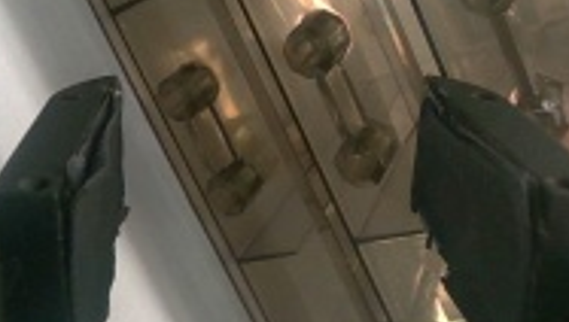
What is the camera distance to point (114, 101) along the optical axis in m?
0.093

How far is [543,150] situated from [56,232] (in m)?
0.057

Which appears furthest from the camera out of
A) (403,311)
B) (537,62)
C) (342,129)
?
(403,311)

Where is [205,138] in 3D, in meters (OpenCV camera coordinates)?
(-0.019, -0.005, 0.154)

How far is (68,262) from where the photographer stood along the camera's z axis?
0.071 metres

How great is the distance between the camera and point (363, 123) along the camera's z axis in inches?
5.51

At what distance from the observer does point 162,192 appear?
0.163m

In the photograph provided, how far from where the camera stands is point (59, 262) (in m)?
0.070

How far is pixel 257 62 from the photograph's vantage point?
0.144 metres

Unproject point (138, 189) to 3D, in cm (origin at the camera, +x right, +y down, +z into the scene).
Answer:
(-3.5, 0.7, 15.6)

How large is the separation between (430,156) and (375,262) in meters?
0.065

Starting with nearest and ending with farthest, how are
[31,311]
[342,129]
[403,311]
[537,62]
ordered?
[31,311]
[537,62]
[342,129]
[403,311]

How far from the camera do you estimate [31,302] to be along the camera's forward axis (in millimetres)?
71

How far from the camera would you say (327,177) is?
0.152 m

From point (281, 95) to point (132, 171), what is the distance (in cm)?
4.1

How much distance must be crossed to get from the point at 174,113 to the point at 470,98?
73mm

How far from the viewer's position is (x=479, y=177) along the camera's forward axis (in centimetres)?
8.5

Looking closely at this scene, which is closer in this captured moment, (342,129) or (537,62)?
(537,62)

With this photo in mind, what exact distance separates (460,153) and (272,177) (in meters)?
0.073

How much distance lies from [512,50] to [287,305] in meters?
0.089

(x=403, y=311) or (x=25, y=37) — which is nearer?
(x=25, y=37)

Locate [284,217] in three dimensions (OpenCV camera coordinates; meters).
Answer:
(0.000, 0.013, 0.162)
